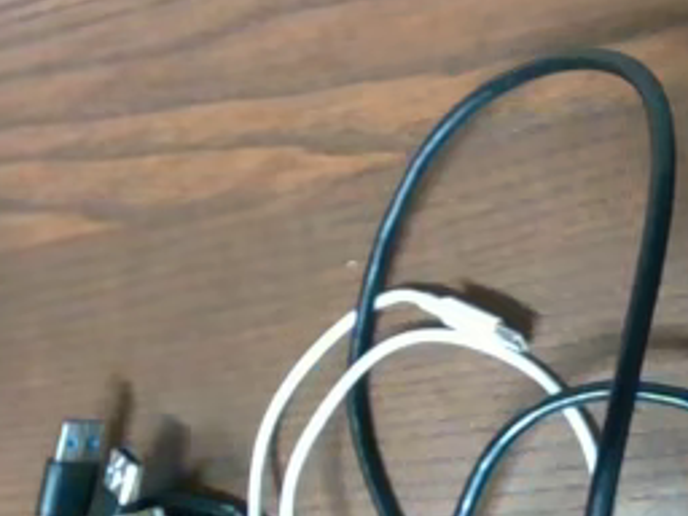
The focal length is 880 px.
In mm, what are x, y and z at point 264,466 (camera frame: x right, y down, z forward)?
(-21, 59, 250)

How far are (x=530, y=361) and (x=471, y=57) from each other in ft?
0.28

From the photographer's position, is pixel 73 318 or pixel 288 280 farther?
pixel 73 318

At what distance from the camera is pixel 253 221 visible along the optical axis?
10.60 inches

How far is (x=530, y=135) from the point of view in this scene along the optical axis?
0.23 metres

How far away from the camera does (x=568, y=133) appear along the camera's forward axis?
220 millimetres

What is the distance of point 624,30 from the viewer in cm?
21.6

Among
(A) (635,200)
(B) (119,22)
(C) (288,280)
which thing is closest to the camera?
(A) (635,200)

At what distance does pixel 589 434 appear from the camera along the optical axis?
0.20 m

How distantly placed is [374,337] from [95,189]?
0.376 ft

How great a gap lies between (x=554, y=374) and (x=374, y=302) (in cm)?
5.5

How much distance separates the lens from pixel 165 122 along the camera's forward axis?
0.962ft

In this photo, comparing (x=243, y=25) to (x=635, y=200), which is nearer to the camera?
(x=635, y=200)

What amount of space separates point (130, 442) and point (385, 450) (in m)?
0.09

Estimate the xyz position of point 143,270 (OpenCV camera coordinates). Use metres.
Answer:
(-0.060, 0.005, 0.289)

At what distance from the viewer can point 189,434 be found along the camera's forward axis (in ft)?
0.89

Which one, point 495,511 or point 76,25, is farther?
point 76,25

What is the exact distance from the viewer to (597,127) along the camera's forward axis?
0.22 metres

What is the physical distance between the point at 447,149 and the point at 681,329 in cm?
8.0

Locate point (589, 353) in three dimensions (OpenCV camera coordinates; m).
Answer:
(0.061, 0.023, 0.208)

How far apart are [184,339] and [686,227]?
6.03 inches

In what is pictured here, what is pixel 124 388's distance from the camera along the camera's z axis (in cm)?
28.6

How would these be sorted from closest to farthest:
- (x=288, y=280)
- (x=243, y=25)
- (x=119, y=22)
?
(x=288, y=280) < (x=243, y=25) < (x=119, y=22)
